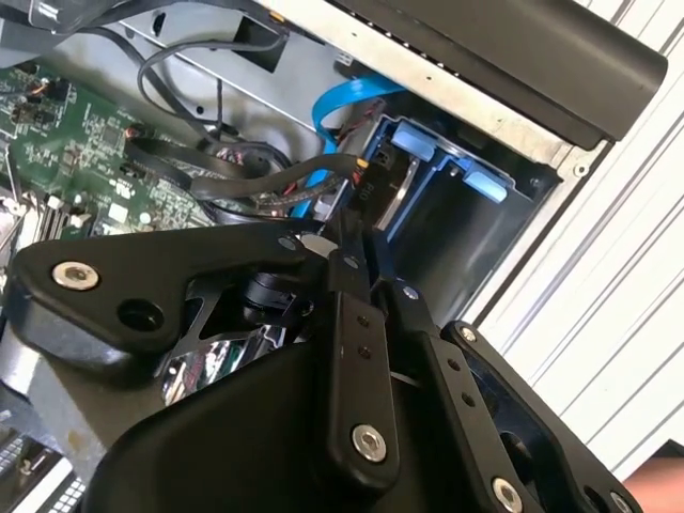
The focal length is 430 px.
> Which is the more faraway one, the point at (516, 400) or the point at (357, 414)?
The point at (516, 400).
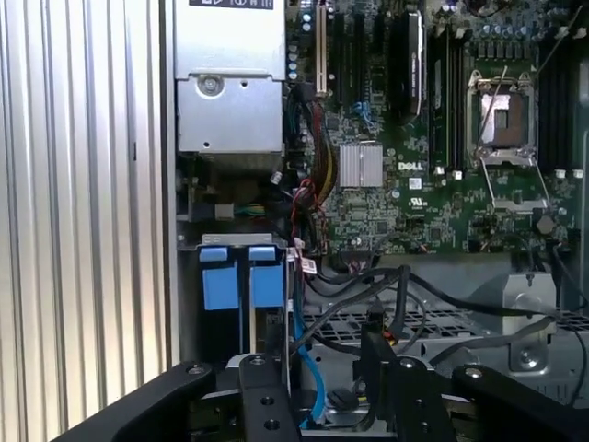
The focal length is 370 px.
> Which is the more faraway one, the disk at pixel (268, 281) or the point at (491, 15)?
The point at (491, 15).
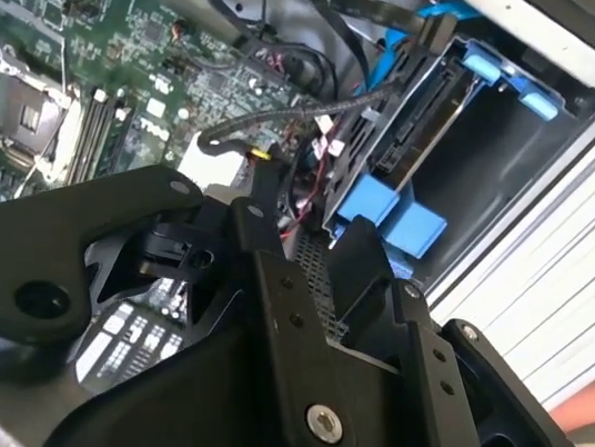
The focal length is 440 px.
> Which is the more faraway one, the point at (93, 43) or the point at (6, 225)?
The point at (93, 43).
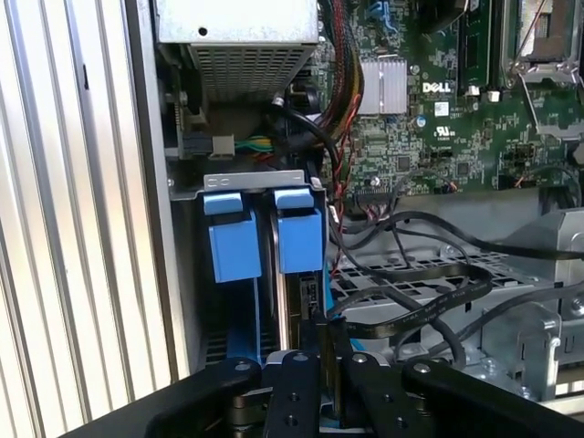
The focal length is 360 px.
> Which is the more faraway one, the point at (141, 380) or the disk at pixel (299, 239)?
The point at (141, 380).
